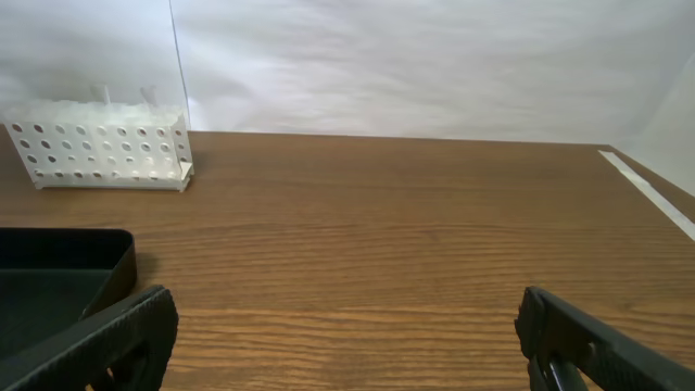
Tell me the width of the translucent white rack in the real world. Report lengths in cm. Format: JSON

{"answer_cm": 10.0}

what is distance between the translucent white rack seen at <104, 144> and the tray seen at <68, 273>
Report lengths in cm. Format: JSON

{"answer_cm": 16.3}

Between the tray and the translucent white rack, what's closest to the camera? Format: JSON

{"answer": "tray"}

